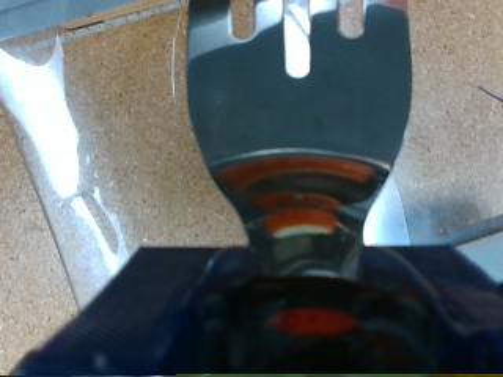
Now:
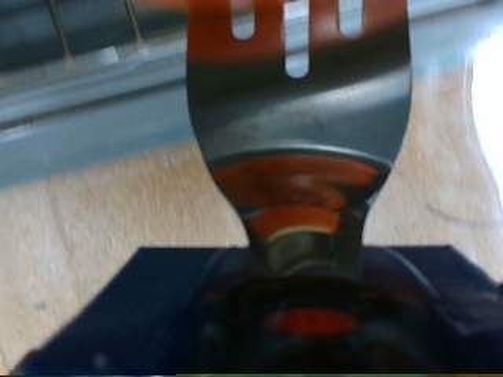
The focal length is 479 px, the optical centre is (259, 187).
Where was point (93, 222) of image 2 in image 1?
[131, 105]
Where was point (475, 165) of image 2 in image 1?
out of view
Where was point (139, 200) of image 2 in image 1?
[176, 82]
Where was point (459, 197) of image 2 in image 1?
out of view
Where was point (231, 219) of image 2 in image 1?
hidden
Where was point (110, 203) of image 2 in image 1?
[148, 85]
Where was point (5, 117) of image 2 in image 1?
out of view
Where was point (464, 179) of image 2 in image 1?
out of view
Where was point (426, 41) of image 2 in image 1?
out of view
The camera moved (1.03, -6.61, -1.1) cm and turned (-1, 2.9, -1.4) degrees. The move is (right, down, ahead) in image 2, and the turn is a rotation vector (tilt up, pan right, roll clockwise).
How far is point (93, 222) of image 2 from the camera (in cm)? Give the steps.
Same point in image 1: (131, 105)
Lens distortion: small
Without the rotation = (131, 105) rotated by (1, -2.9, 1.4) degrees = (106, 92)
Parallax in y = 92 - 222 = -130 px
Pixels from centre = 92 - 187 = -95 px
Depth = (focal length * move down - pixels from centre * move ahead) / parallax = (479 * (-6.61) - (-95) * (-1.1)) / (-130) = (-3166.19 - 104.5) / (-130) = -3270.69 / (-130) = 25.2 cm
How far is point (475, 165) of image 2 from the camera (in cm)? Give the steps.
Same point in image 1: out of view, so can't triangulate
Depth ≈ 27.3 cm
